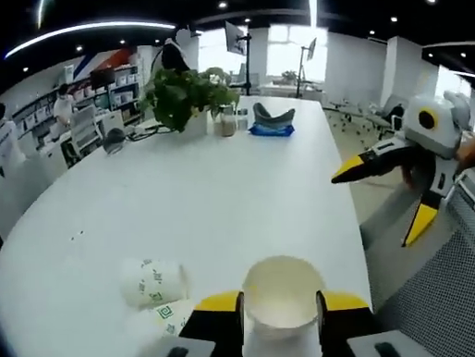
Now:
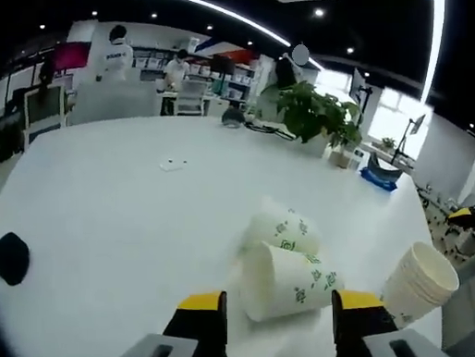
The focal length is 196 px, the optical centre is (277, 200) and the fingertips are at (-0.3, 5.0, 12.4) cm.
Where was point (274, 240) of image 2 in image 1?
[143, 297]
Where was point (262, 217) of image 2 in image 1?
[127, 282]
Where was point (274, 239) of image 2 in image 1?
[143, 296]
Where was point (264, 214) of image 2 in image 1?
[127, 278]
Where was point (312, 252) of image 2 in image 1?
[174, 297]
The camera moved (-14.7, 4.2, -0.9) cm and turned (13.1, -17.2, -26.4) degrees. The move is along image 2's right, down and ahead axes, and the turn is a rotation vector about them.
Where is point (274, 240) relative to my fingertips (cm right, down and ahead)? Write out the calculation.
Same point in image 1: (143, 297)
Lens distortion: too large to triangulate
Depth by eye ≈ 20.8 cm
Right of the camera = (x - centre x) * depth / focal length = (274 - 277) * 20.8 / 196 = -0.3 cm
Down from the camera = (y - centre y) * depth / focal length = (240 - 200) * 20.8 / 196 = 4.2 cm
Offset = (right, down, depth) - fingertips = (-0.3, 4.2, 20.8) - (-0.3, 5.0, 12.4) = (0.0, -0.8, 8.4) cm
Between the fingers? no
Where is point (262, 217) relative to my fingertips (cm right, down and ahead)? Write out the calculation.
Same point in image 1: (127, 282)
Lens distortion: too large to triangulate
Depth by eye ≈ 20.9 cm
Right of the camera = (x - centre x) * depth / focal length = (262 - 277) * 20.9 / 196 = -1.6 cm
Down from the camera = (y - centre y) * depth / focal length = (217 - 200) * 20.9 / 196 = 1.8 cm
Offset = (right, down, depth) - fingertips = (-1.6, 1.8, 20.9) - (-0.3, 5.0, 12.4) = (-1.3, -3.2, 8.5) cm
Between the fingers? no
